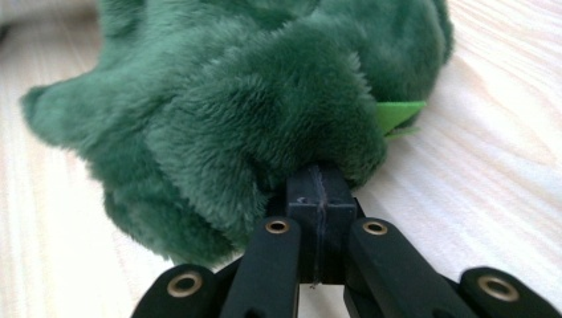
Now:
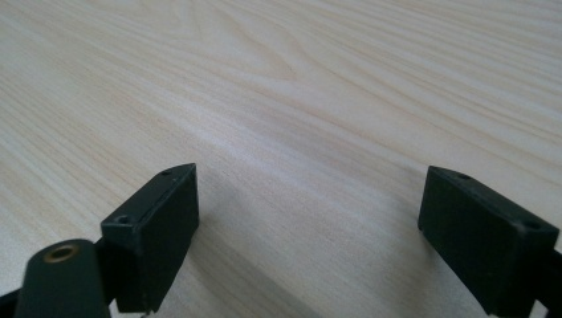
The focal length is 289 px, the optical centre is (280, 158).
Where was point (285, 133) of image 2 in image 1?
[535, 234]
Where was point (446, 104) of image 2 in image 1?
out of view
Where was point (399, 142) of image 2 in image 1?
out of view
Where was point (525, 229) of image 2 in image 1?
on the gripper
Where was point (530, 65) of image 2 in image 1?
out of view
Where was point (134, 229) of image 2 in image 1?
on the gripper
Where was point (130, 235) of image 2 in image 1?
on the gripper
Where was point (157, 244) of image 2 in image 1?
on the gripper
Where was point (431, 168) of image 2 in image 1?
on the gripper
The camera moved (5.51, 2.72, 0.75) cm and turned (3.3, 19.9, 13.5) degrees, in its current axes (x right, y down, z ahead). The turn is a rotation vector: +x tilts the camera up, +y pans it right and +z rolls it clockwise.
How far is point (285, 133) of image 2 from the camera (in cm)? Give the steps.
Same point in image 1: (535, 234)
Lens distortion: small
Corrected for the turn = (535, 234) rotated by (-3.3, -19.9, -13.5) degrees = (406, 195)
Disparity in x = 406 - 285 = 121 px
Pixels from centre = 406 - 280 = 126 px
Depth = (focal length × move right - pixels from centre × move ahead) / disparity = (289 × 5.51 - 126 × 0.75) / 121 = (1592.39 - 94.5) / 121 = 1497.89 / 121 = 12.4 cm
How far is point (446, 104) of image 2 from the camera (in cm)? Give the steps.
Same point in image 1: out of view, so can't triangulate
Estimated depth ≈ 13.0 cm
